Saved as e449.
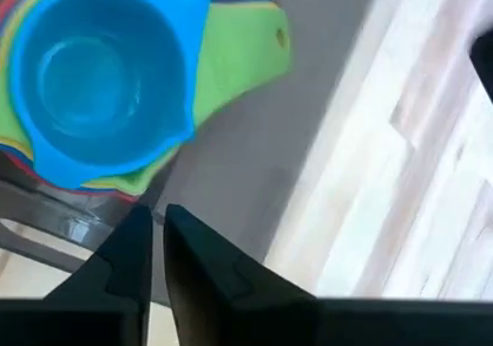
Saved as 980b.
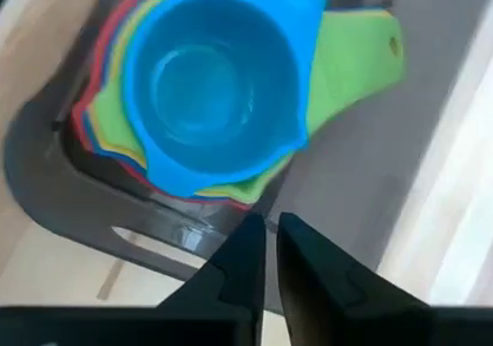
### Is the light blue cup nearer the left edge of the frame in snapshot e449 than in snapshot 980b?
yes

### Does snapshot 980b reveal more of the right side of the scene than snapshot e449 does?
no

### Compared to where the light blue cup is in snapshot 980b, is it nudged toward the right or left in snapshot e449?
left

